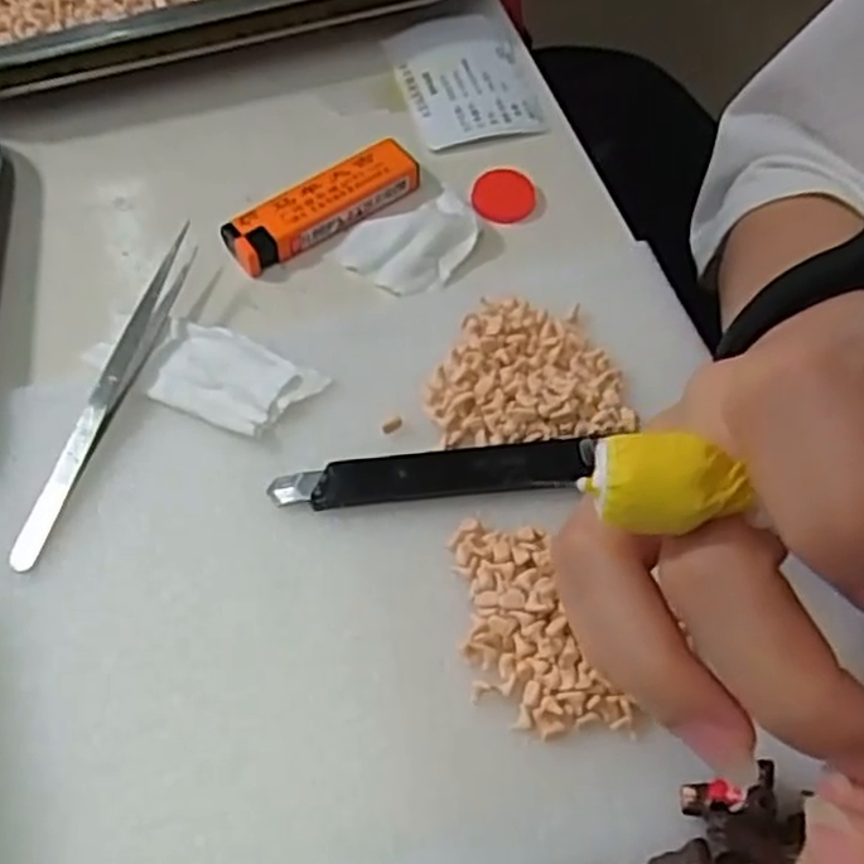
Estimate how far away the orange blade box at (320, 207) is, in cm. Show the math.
Endpoints: (232, 255), (414, 159)
Real span: about 8.1 cm
Apparent span = sqrt((414 - 232)^2 + (255 - 159)^2) = 206 px
Focal length: about 840 px
Depth = focal length * real span / apparent span = 840 * 8.1 / 206 = 33.0 cm
